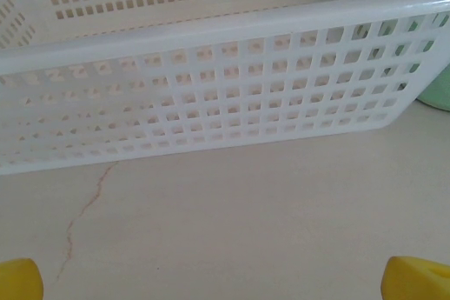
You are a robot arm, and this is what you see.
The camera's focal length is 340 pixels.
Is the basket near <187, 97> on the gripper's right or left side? Left.
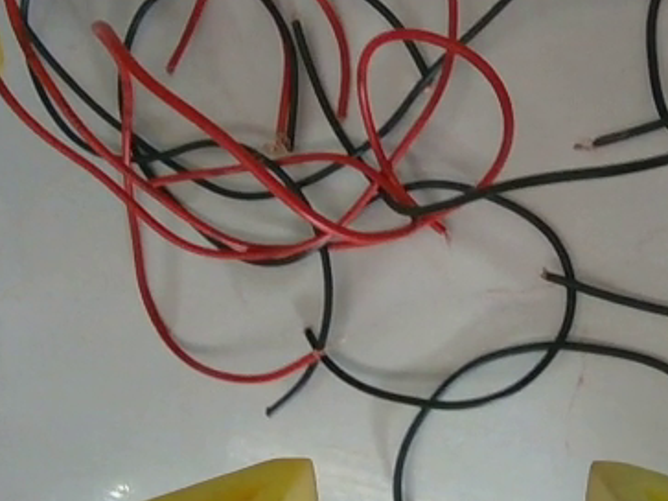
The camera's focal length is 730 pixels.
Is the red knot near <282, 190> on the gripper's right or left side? Left.
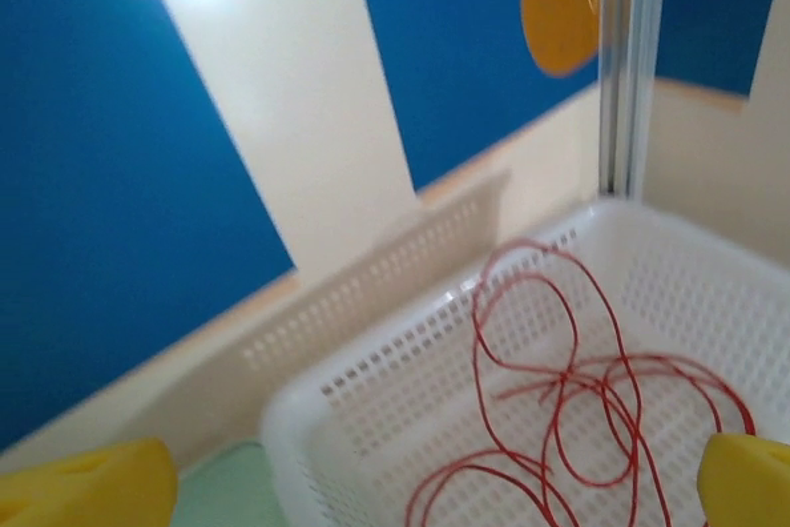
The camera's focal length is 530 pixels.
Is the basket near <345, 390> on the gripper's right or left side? Left.
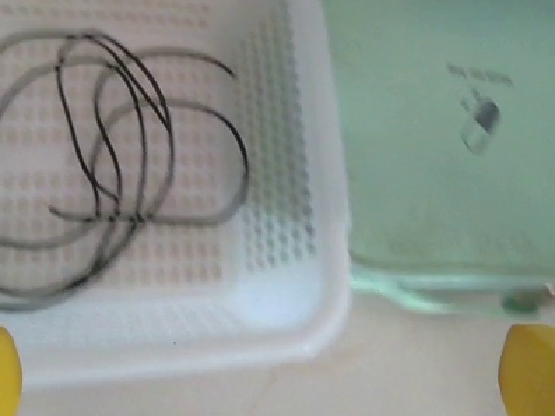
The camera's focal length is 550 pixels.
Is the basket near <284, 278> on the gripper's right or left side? Right.
